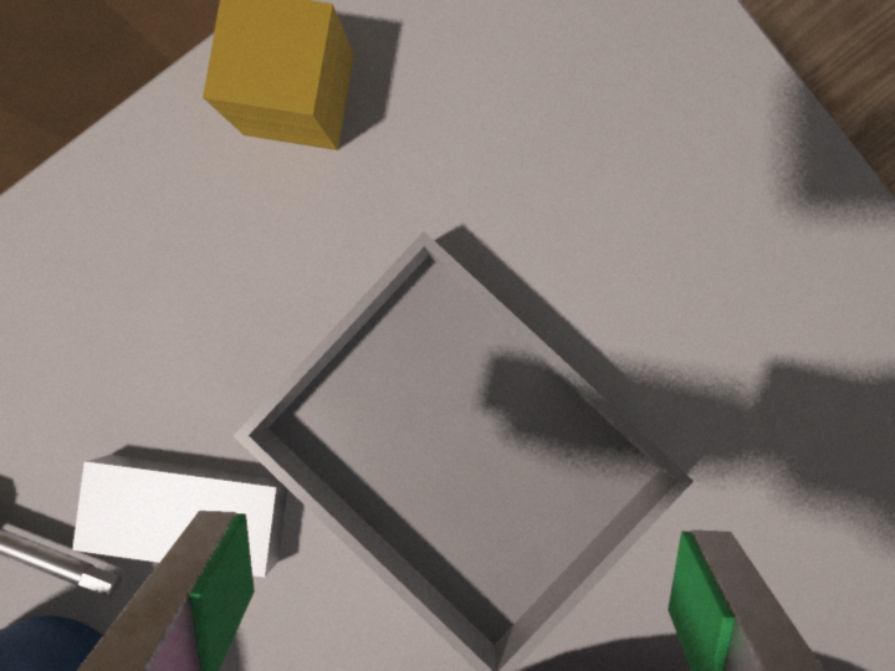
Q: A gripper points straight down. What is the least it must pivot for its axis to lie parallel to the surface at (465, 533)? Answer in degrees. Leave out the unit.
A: 90
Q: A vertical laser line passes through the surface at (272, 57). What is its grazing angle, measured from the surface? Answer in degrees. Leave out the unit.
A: 90
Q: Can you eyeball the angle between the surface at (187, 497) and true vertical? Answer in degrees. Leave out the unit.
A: 90
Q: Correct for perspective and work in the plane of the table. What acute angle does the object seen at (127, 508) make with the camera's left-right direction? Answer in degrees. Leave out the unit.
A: 7
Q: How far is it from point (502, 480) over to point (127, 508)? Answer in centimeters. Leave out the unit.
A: 12
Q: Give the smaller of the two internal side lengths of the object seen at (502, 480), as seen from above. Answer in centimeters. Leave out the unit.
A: 8
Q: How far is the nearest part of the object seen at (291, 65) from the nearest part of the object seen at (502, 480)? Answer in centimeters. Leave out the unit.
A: 4
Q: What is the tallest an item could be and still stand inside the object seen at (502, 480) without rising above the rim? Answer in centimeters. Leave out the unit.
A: 2
